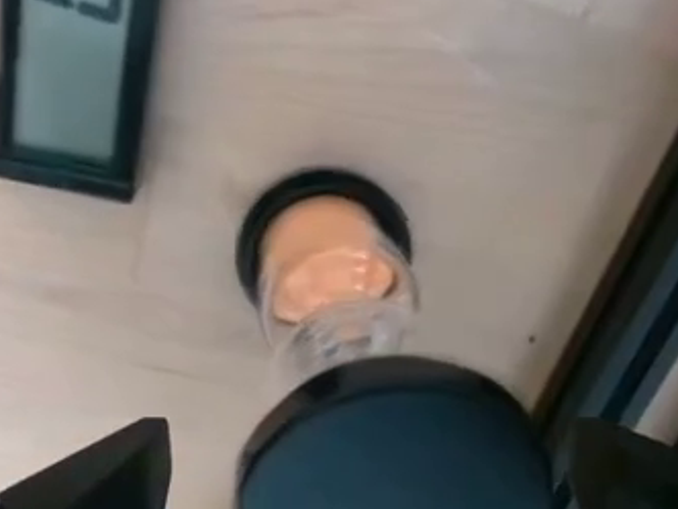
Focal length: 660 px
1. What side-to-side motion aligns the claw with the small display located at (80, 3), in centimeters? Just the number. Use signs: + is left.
5.9
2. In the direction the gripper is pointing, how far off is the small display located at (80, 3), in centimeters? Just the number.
6.0
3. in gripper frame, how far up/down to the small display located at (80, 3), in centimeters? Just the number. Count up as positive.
7.2
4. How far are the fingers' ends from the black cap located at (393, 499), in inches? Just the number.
0.4
